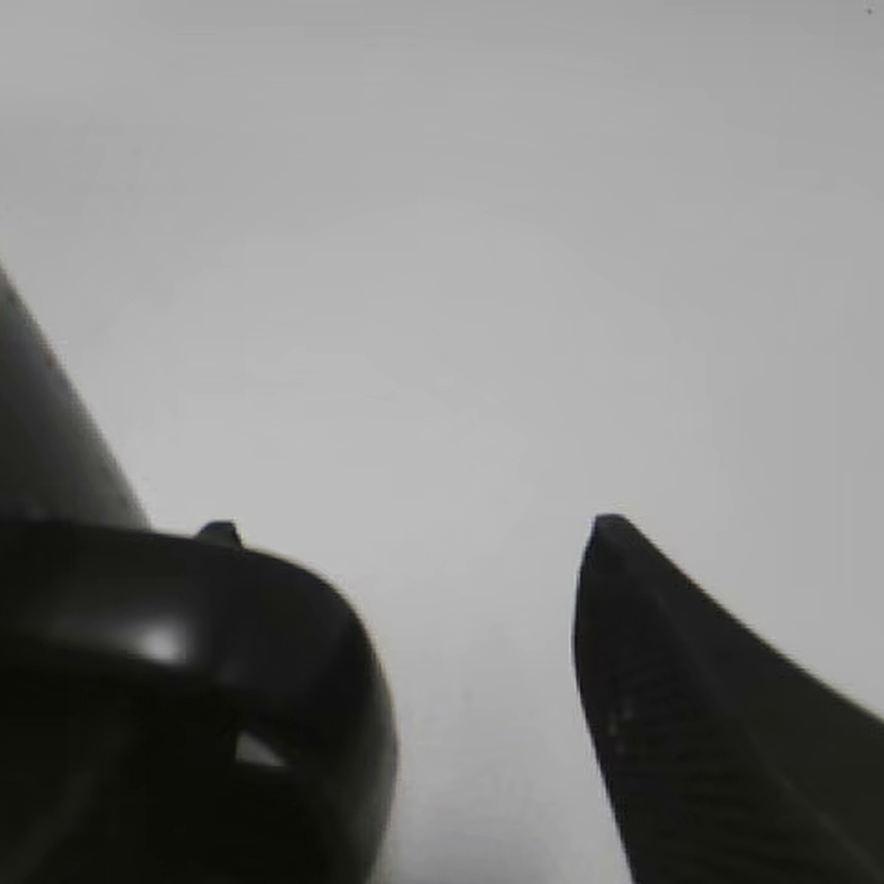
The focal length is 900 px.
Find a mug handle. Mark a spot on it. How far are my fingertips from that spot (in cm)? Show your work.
Where the fingertips would meet: at (417, 598), depth ≈ 12.1 cm
Mug handle: at (214, 627), depth ≈ 6.9 cm
Forward = object depth - fingertip depth = 6.9 - 12.1 = -5.2 cm
Right of the fingertips ≈ -1.5 cm
Down from the fingertips ≈ -0.9 cm
Distance = sqrt(forward^2 + right^2 + down^2) = sqrt((-5.2)^2 + (-1.5)^2 + (-0.9)^2) = 5.5 cm
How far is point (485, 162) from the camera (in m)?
0.25
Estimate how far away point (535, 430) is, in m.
0.18
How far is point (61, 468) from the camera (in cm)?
8.6
